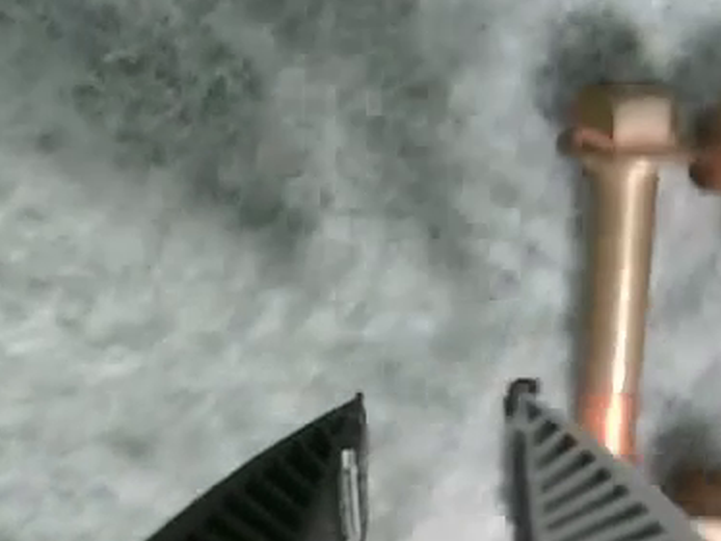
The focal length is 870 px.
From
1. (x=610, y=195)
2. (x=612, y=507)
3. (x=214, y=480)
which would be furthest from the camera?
(x=214, y=480)

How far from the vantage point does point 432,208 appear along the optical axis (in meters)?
0.139

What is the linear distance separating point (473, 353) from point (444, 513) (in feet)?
0.101

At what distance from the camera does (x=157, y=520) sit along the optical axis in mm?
152

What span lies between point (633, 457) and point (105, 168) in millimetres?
99

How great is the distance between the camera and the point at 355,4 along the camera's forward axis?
0.132 meters

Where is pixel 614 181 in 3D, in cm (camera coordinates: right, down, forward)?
(3.8, -1.3, 12.8)

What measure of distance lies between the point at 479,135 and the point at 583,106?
0.017m

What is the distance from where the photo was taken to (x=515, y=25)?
13.3 centimetres

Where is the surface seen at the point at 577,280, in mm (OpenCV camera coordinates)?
(36, 2, 143)

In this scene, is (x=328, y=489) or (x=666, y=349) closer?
(x=328, y=489)

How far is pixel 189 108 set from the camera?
0.135 metres

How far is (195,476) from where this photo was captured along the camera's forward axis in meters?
0.150

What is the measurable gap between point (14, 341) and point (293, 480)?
0.189ft

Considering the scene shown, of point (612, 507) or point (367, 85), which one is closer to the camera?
point (612, 507)

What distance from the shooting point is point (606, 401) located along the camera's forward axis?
13.9 cm

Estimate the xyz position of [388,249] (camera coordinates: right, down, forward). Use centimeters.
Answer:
(0.5, -0.3, 14.1)

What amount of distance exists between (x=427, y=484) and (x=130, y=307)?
5.9 centimetres

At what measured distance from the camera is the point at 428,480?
5.96 inches

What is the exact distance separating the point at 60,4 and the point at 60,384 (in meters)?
0.059

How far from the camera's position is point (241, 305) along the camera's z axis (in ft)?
0.466

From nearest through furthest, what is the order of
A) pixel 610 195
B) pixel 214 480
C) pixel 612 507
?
pixel 612 507
pixel 610 195
pixel 214 480

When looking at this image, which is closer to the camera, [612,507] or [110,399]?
[612,507]
